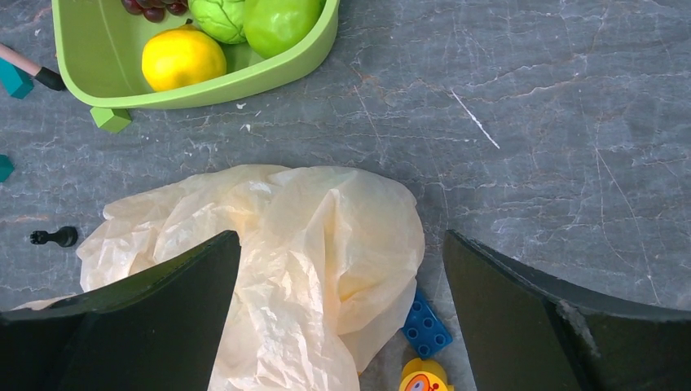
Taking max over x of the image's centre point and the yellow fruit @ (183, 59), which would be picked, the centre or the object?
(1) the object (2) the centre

(2) the centre

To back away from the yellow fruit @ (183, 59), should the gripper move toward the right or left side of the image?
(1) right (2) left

(1) right

